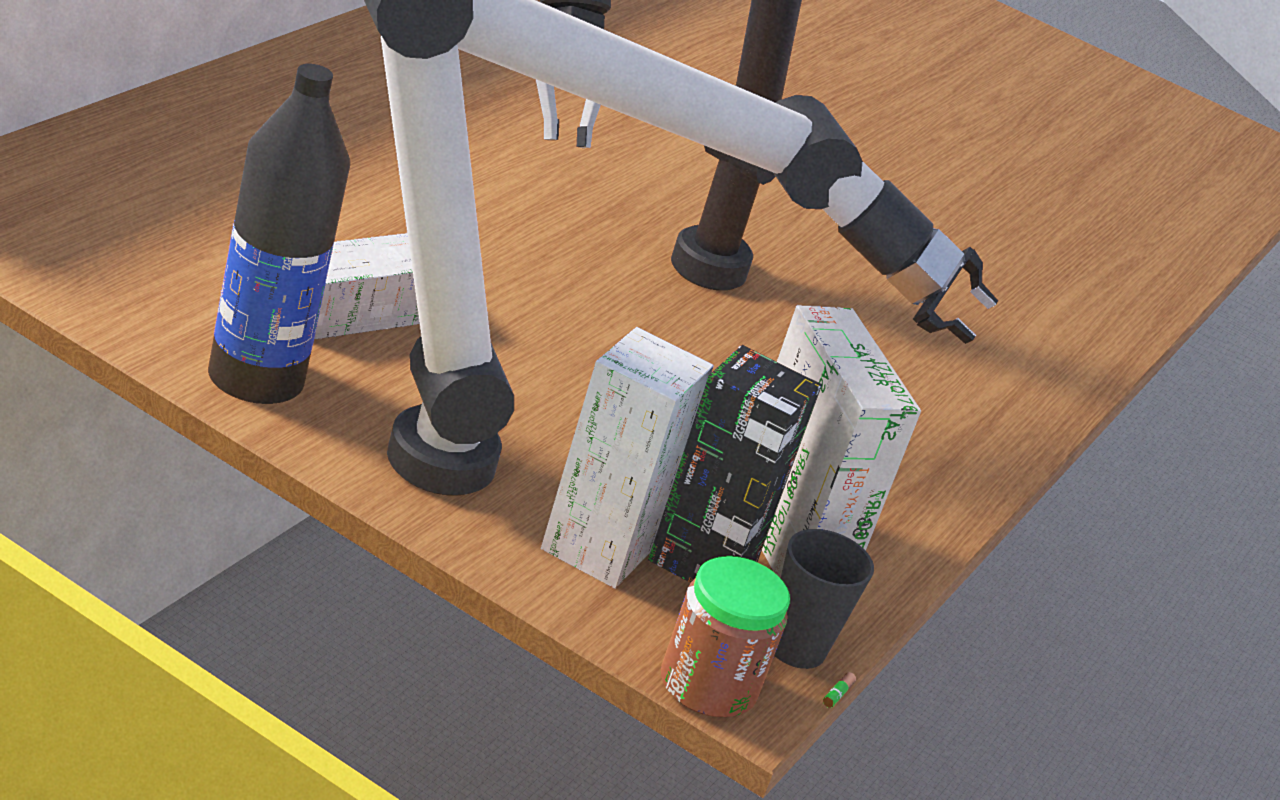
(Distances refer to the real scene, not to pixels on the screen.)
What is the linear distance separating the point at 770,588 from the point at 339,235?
0.715 metres

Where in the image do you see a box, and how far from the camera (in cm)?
(625, 455), 180.5 cm

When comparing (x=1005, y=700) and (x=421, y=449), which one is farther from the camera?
(x=1005, y=700)

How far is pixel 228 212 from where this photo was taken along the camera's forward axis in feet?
7.262

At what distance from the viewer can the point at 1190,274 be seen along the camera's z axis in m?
2.672

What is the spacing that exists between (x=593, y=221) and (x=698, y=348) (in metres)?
0.244

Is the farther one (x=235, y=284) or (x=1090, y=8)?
(x=1090, y=8)

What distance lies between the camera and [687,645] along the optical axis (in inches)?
68.36

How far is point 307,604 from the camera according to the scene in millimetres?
3101

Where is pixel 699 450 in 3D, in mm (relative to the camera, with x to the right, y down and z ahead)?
(50, 43, 1841)

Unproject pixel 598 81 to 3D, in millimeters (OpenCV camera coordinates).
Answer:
(-34, -259, 1781)

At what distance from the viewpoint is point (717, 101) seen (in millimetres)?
1875

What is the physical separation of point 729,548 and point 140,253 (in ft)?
2.181

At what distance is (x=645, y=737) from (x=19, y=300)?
132.9 cm

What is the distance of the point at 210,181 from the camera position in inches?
88.77

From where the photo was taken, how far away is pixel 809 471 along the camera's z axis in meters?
1.887

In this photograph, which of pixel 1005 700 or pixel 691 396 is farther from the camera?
pixel 1005 700

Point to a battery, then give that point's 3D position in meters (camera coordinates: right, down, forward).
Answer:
(839, 689), at (0.166, 0.240, 1.817)

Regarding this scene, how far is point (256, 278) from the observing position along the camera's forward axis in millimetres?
1887
